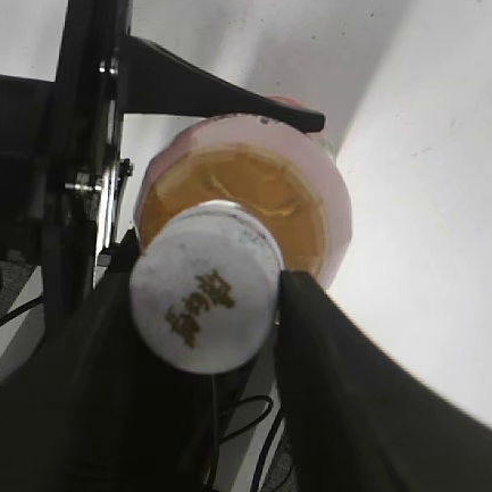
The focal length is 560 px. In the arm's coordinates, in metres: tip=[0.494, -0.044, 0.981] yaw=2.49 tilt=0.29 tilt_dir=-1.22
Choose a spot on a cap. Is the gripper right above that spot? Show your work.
Cap: at (207, 300)
Going straight down, the gripper lands at: (207, 315)
Error right in the picture ≈ 0.004 m
Error up in the picture ≈ 0.011 m
Picture right, in the arm's axes = (cos(yaw), sin(yaw)) = (cos(2.49), sin(2.49)) = (-0.795, 0.606)
Picture up, in the arm's axes = (-sin(yaw), cos(yaw)) = (-0.606, -0.795)
Move = error right * picture right + error up * picture up = 0.004 * (-0.795, 0.606) + 0.011 * (-0.606, -0.795) = (-0.010, -0.006) m
Goal = tip + move = (0.494, -0.044) + (-0.010, -0.006) = (0.484, -0.050) m
Length of the move = sqrt((-0.010)^2 + (-0.006)^2) = 0.012 m
Lined up (within 0.02 m)? 0.012 < 0.02, so yes
